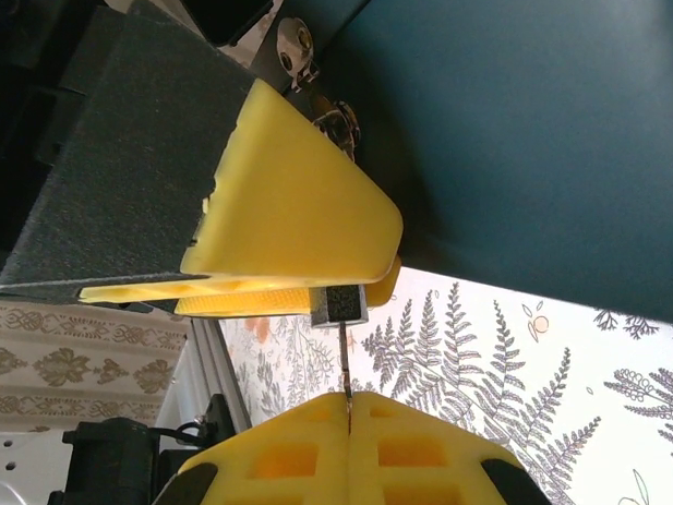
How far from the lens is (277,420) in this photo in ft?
0.253

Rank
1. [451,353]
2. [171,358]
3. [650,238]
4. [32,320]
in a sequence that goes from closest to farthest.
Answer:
1. [650,238]
2. [451,353]
3. [32,320]
4. [171,358]

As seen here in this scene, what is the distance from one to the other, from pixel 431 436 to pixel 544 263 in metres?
0.035

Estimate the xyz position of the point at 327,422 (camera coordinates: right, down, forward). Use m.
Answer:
(-0.002, 0.030, 0.076)

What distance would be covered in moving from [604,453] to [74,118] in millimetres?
197

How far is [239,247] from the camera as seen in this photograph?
0.226 feet

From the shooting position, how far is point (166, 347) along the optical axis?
694mm

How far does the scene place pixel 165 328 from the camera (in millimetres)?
682

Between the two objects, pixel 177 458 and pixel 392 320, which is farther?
pixel 177 458

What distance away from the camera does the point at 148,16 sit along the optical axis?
77 millimetres

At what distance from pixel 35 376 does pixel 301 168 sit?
731 millimetres

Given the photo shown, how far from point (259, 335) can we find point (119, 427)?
0.149 m

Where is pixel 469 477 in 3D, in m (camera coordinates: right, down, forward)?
(0.019, 0.031, 0.059)

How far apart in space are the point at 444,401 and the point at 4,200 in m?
0.209

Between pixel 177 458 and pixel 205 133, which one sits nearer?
pixel 205 133

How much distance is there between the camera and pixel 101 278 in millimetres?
69

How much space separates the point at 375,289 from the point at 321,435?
4.8 cm

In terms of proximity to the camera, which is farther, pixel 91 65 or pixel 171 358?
pixel 171 358

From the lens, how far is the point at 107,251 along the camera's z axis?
69 millimetres

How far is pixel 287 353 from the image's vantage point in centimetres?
38.7

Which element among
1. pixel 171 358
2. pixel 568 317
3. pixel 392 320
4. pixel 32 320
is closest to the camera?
pixel 568 317

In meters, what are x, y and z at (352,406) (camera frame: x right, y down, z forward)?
(0.003, 0.029, 0.081)

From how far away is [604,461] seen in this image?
0.514ft
